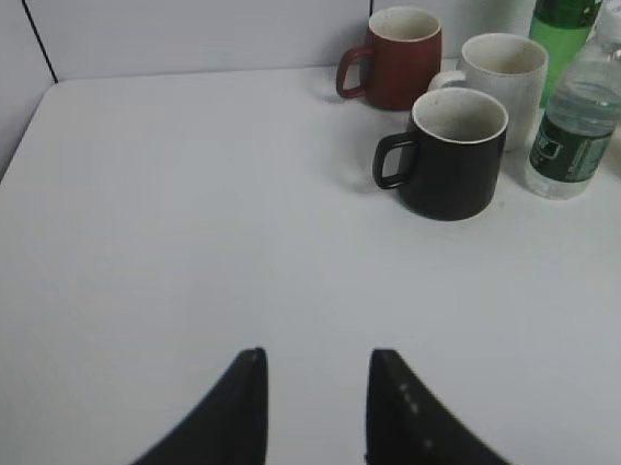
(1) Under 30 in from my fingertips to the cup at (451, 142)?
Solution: yes
